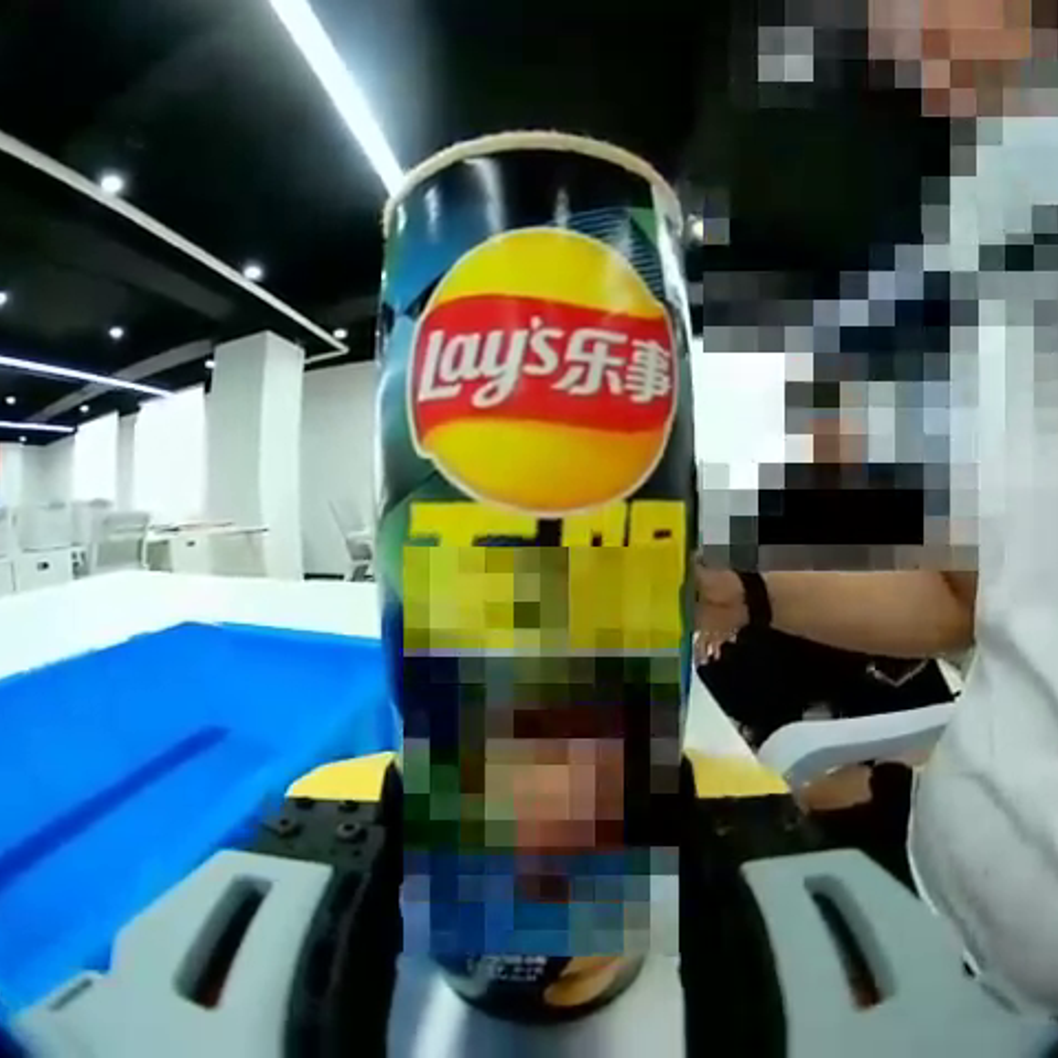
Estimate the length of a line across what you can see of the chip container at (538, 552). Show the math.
True size ≈ 5.5 cm
Opposite edges: (378, 574), (695, 574)
Size in pixels = 695 - 378 = 317 px
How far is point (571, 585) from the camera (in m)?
0.07
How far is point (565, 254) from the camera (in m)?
0.07
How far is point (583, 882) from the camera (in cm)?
6.6
